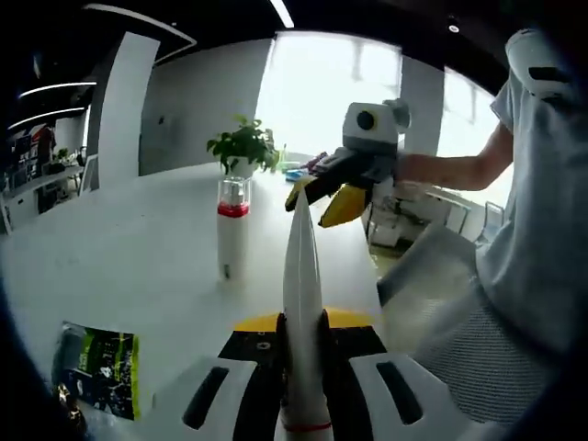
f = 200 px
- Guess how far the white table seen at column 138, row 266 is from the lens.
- 0.258 meters
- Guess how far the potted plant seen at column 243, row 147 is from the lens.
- 0.875 meters
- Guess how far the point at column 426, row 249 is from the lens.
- 0.277 meters
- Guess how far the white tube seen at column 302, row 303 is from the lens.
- 0.093 meters
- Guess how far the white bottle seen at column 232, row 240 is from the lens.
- 0.255 meters
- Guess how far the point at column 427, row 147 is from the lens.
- 1.932 meters
